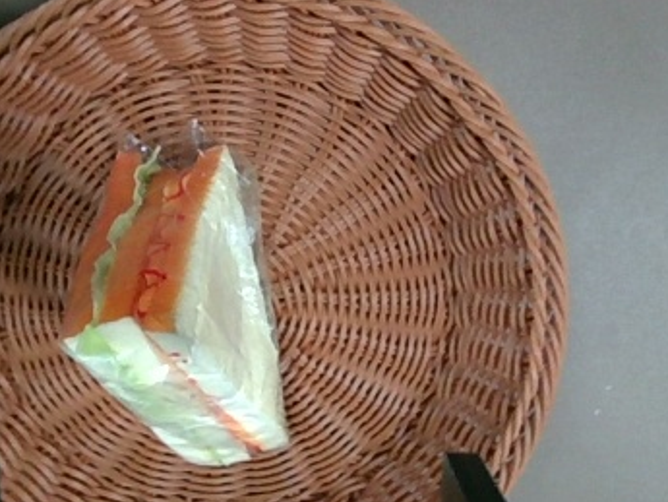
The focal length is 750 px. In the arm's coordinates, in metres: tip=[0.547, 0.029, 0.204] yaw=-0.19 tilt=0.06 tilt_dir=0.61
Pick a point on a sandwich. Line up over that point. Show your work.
Sandwich: at (182, 305)
Where the gripper would land: (234, 331)
Gap right in the image ≈ -0.016 m
Gap up in the image ≈ 0.018 m
Image right, in the arm's axes = (cos(yaw), sin(yaw)) = (cos(-0.19), sin(-0.19)) = (0.982, -0.189)
Image up, in the arm's axes = (-sin(yaw), cos(yaw)) = (0.189, 0.982)
Move = gap right × image right + gap up × image up = -0.016 × (0.982, -0.189) + 0.018 × (0.189, 0.982) = (-0.012, 0.021) m
Target = tip + move = (0.547, 0.029) + (-0.012, 0.021) = (0.535, 0.050) m
Distance to move = √((-0.012)² + 0.021²) = 0.024 m
Lined up already (within 0.02 m)? 0.024 ≥ 0.02, so no
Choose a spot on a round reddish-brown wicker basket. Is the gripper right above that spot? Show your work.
Round reddish-brown wicker basket: at (403, 99)
Where the gripper would land: (234, 331)
Gap right in the image ≈ 0.073 m
Gap up in the image ≈ 0.085 m
Image right, in the arm's axes = (cos(yaw), sin(yaw)) = (cos(-0.19), sin(-0.19)) = (0.982, -0.189)
Image up, in the arm's axes = (-sin(yaw), cos(yaw)) = (0.189, 0.982)
Move = gap right × image right + gap up × image up = 0.073 × (0.982, -0.189) + 0.085 × (0.189, 0.982) = (0.088, 0.070) m
Target = tip + move = (0.547, 0.029) + (0.088, 0.070) = (0.635, 0.099) m
Distance to move = √(0.088² + 0.070²) = 0.112 m
Lined up (within 0.02 m)? 0.112 ≥ 0.02, so no
